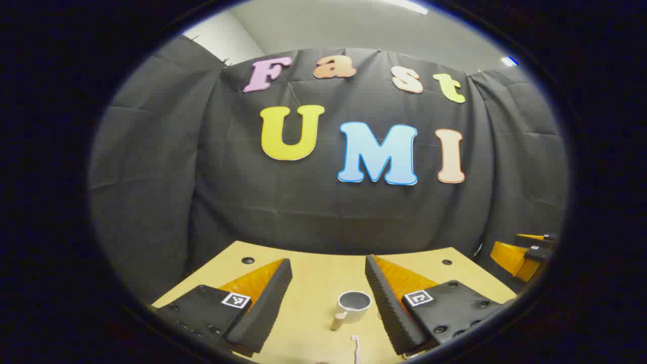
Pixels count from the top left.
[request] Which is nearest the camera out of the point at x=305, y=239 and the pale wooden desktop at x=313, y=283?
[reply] The pale wooden desktop at x=313, y=283.
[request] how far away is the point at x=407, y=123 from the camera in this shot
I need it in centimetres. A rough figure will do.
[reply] Approx. 81 cm.
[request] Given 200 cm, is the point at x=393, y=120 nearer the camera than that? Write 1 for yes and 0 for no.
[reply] 1
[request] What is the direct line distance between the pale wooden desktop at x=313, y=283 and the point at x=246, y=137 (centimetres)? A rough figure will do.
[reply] Approx. 94 cm.
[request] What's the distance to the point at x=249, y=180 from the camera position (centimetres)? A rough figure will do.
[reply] Approx. 86 cm.
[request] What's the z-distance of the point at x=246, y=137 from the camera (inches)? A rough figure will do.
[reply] Approx. 35 in.
